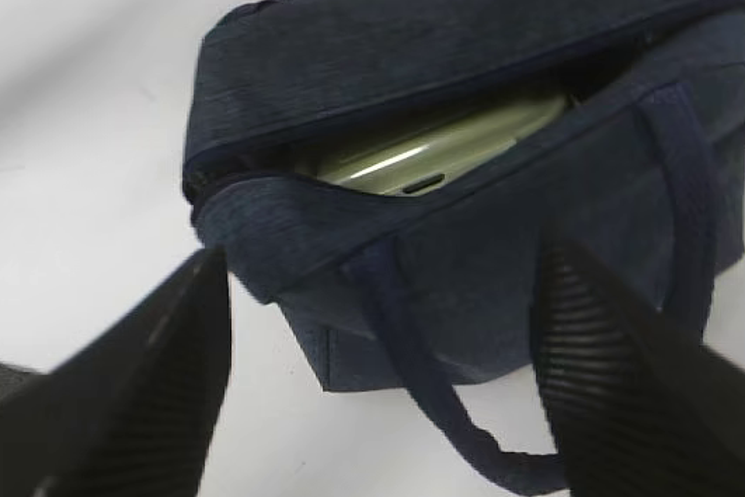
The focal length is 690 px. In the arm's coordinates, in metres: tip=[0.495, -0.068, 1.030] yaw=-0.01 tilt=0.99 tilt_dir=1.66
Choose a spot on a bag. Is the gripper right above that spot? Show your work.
Bag: at (626, 0)
Where the gripper would land: (448, 473)
Error right in the picture ≈ 0.081 m
Error up in the picture ≈ 0.131 m
Picture right, in the arm's axes = (cos(yaw), sin(yaw)) = (cos(-0.01), sin(-0.01)) = (1.000, -0.010)
Picture up, in the arm's axes = (-sin(yaw), cos(yaw)) = (0.010, 1.000)
Move = error right × picture right + error up × picture up = 0.081 × (1.000, -0.010) + 0.131 × (0.010, 1.000) = (0.082, 0.130) m
New position = tip + move = (0.495, -0.068) + (0.082, 0.130) = (0.577, 0.062) m
Distance to move = √(0.082² + 0.130²) = 0.154 m
Lined up (within 0.02 m)? 0.154 ≥ 0.02, so no
